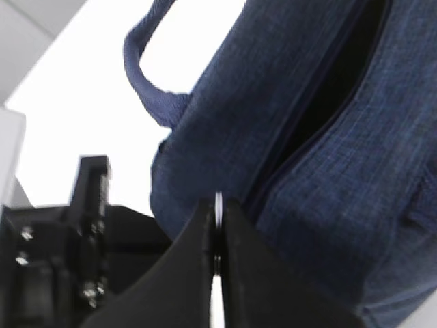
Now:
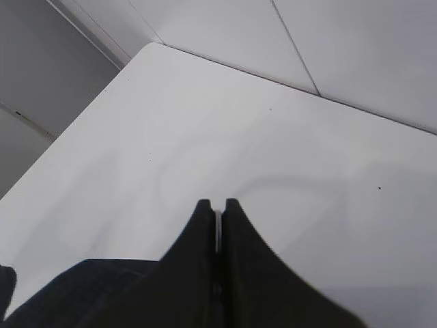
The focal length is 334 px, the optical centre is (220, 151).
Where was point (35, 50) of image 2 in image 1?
out of view
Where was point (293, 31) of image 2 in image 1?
out of view
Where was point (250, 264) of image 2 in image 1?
on the gripper
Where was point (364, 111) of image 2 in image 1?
out of view
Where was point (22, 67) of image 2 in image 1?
out of view
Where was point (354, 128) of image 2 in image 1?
out of view
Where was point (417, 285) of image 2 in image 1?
out of view
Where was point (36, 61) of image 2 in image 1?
out of view
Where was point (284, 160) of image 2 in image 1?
out of view
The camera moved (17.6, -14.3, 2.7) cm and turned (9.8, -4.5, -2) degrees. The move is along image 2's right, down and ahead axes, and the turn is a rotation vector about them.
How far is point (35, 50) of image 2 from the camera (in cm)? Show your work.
Same point in image 1: out of view, so can't triangulate
Depth by eye ~ 115.7 cm
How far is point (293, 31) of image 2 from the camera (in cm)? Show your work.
Same point in image 1: out of view, so can't triangulate
Depth by eye ~ 33.5 cm
